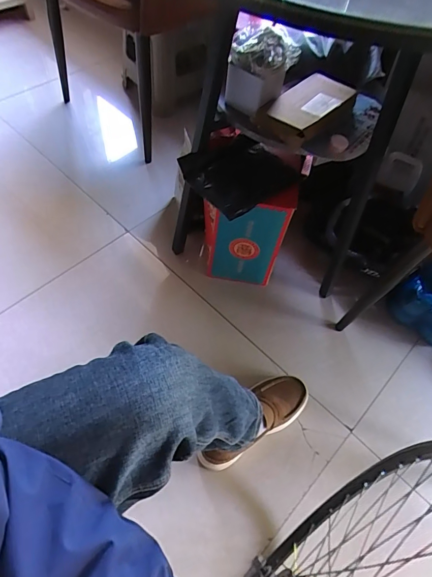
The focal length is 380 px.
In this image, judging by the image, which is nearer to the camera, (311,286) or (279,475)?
(279,475)

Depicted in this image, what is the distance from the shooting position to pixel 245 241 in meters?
0.865

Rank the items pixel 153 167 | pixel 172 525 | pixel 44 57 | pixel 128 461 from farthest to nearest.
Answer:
pixel 44 57 → pixel 153 167 → pixel 172 525 → pixel 128 461

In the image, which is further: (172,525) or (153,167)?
(153,167)

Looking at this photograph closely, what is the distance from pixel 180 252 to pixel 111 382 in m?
0.711

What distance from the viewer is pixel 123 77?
125.0 cm

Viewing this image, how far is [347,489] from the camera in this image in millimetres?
681

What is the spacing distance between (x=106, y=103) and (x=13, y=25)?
0.397 m

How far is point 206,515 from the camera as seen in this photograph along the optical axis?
0.742 metres

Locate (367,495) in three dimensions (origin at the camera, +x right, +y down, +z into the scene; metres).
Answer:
(0.260, 0.356, 0.657)

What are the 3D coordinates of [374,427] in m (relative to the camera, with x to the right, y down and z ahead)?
(0.351, 0.306, 0.844)

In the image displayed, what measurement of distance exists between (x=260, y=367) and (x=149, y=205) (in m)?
0.730

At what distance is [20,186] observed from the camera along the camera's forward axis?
119.2 centimetres

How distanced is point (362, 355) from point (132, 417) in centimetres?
73.7

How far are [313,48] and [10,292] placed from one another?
35.02 inches

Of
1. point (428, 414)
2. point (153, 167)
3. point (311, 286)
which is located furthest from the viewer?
point (153, 167)

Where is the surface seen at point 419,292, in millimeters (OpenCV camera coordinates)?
(484, 10, 910)

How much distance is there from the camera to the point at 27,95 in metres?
1.309

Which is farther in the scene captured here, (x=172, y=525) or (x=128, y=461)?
(x=172, y=525)

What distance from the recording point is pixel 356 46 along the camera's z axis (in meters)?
0.748

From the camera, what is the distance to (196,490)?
751 millimetres

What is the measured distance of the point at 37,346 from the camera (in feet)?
2.964

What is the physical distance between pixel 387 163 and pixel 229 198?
0.499 meters
